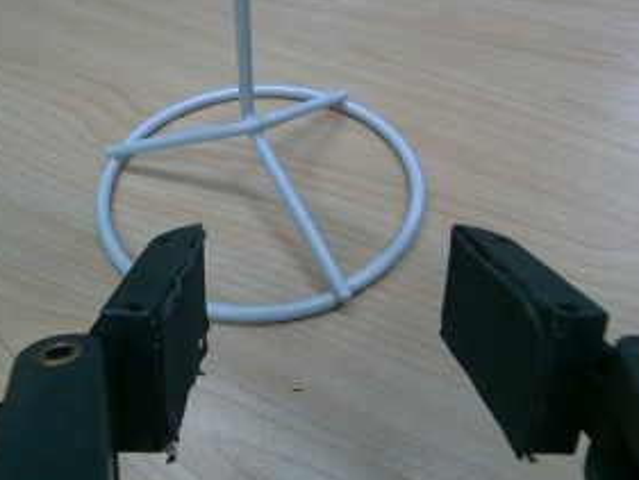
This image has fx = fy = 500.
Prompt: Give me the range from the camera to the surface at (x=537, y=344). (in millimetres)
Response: Around 75 mm.

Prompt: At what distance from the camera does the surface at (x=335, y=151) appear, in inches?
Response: Maybe 8.9 in.

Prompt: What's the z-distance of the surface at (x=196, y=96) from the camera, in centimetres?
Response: Depth: 24.2 cm.

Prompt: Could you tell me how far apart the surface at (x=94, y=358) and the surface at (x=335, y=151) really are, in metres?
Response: Straight line: 0.175 m.

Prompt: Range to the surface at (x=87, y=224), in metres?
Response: I'd estimate 0.192 m.

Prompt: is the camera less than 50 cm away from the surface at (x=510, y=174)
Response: Yep

